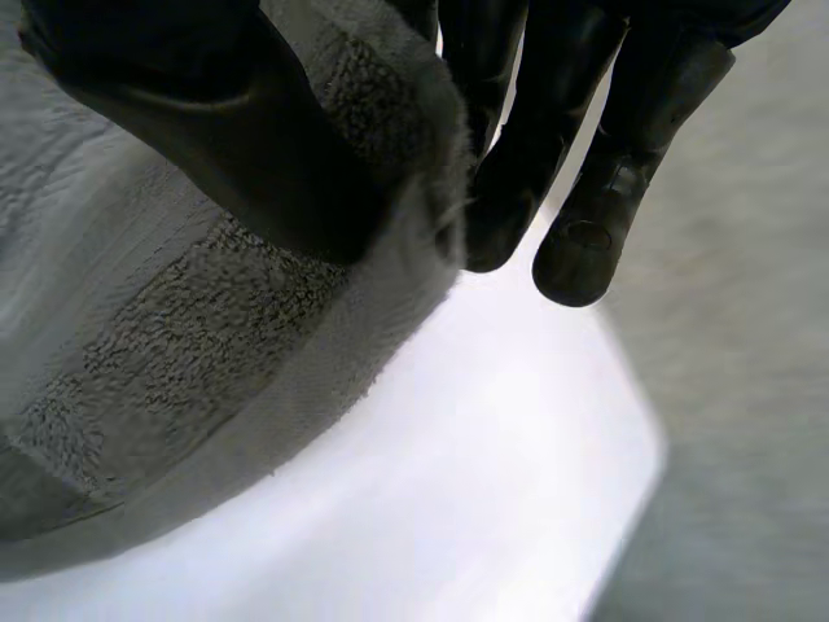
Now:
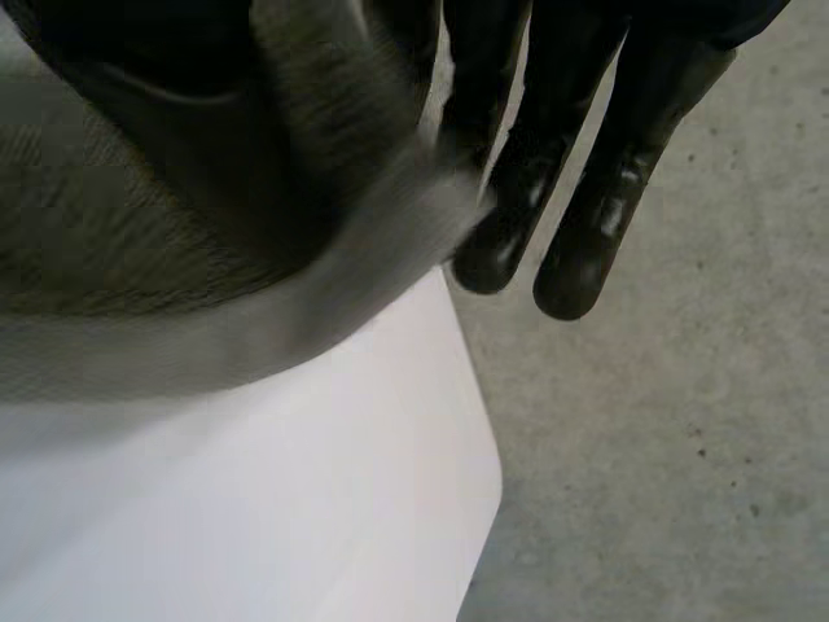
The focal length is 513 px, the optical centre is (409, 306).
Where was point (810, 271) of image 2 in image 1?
out of view
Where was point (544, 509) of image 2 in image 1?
[706, 475]
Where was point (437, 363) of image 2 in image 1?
[583, 357]
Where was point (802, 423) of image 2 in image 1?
out of view
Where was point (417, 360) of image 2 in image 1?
[564, 357]
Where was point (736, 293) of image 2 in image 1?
out of view
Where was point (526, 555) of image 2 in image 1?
[696, 516]
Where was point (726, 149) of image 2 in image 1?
[824, 139]
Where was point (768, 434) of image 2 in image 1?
out of view
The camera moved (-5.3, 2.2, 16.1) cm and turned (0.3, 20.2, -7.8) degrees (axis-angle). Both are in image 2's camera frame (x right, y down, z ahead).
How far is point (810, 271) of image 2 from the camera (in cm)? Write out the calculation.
In image 1: out of view, so can't triangulate
Depth by eye ≈ 45.0 cm
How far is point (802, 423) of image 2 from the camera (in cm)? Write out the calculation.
In image 1: out of view, so can't triangulate
Depth by eye ≈ 47.8 cm
